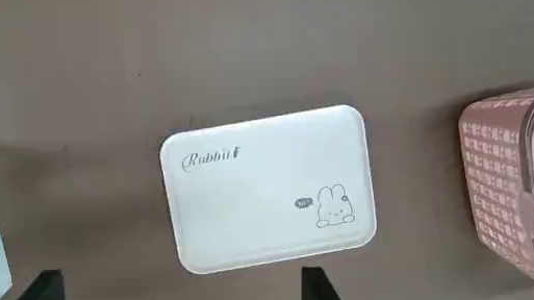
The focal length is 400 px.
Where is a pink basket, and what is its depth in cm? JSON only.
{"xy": [503, 174], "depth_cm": 50.4}
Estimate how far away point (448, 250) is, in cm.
62.7
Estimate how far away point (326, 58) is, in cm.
59.3
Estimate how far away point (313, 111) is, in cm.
59.7
